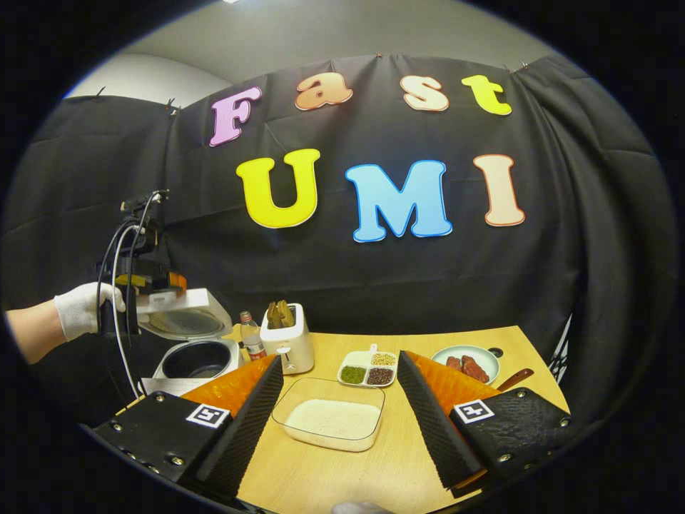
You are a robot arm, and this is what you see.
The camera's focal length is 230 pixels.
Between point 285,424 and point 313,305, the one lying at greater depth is point 313,305.
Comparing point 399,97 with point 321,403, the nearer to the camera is point 321,403.
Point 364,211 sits 0.754 metres from the camera.
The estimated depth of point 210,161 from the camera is 0.792 metres.
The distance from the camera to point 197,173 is 0.806 metres.
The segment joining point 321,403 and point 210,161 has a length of 1.062 metres.
